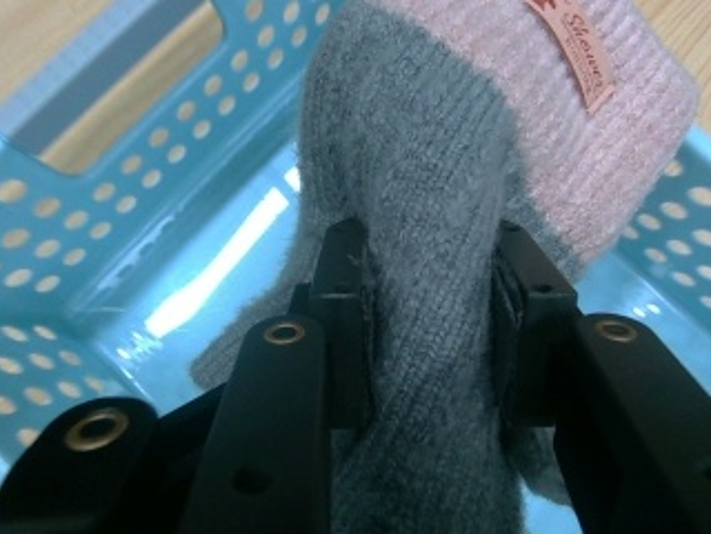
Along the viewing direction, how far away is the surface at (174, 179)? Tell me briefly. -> The range from the camera to the surface at (174, 179) is 22.8 cm.
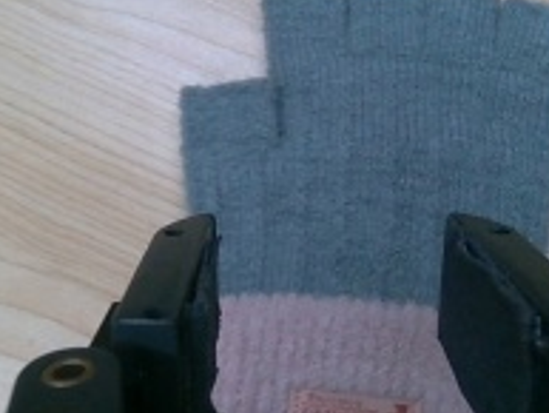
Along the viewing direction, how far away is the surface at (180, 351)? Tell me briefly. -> The range from the camera to the surface at (180, 351) is 7.4 cm.
